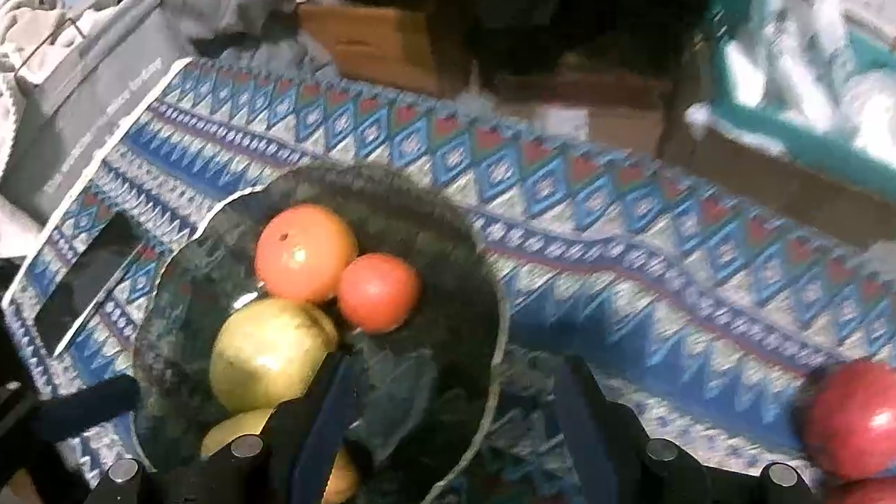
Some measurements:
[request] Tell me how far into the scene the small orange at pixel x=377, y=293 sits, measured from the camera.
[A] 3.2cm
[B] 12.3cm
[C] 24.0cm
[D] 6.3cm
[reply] C
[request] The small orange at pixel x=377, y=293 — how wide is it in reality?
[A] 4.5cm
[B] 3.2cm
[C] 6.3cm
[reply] A
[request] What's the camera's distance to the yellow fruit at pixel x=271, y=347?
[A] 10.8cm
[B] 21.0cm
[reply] B
